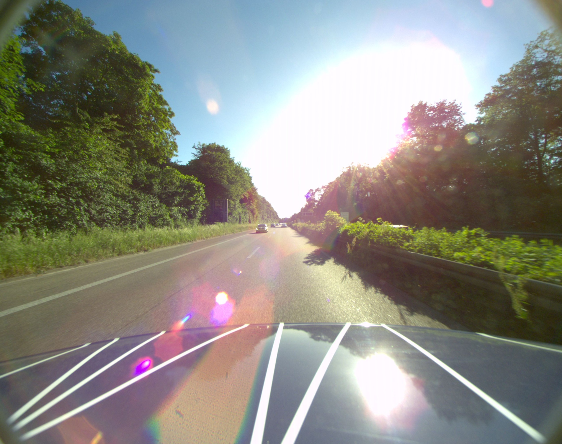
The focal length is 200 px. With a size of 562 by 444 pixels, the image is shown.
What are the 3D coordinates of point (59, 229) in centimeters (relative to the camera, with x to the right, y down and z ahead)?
(-1167, 27, 1035)

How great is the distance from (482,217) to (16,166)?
3391cm

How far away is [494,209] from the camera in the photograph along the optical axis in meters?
18.9

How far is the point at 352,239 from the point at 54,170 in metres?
15.3

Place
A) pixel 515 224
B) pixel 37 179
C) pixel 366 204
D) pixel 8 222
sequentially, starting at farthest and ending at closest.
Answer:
1. pixel 366 204
2. pixel 515 224
3. pixel 37 179
4. pixel 8 222

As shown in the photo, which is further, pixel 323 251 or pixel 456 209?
pixel 456 209

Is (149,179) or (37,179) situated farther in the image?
(149,179)

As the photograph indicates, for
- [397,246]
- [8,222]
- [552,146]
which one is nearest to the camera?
[397,246]

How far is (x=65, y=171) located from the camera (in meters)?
10.6

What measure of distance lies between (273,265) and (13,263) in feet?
27.4

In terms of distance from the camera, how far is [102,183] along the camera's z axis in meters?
13.1

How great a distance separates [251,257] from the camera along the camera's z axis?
9642mm

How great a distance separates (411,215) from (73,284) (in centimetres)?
3560

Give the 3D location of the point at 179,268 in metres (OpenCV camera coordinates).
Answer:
(-4.03, 1.73, 7.73)

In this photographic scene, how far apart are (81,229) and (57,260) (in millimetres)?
5804

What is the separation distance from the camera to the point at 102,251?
933cm

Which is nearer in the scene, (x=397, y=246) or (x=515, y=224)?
(x=397, y=246)

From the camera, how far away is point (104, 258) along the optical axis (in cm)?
916

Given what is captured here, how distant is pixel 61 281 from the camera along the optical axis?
20.6ft

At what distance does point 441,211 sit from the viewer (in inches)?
1004

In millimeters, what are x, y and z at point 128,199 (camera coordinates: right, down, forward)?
(-11938, -1908, 15321)

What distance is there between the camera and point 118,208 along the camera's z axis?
561 inches

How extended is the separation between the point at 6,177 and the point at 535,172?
1914 inches
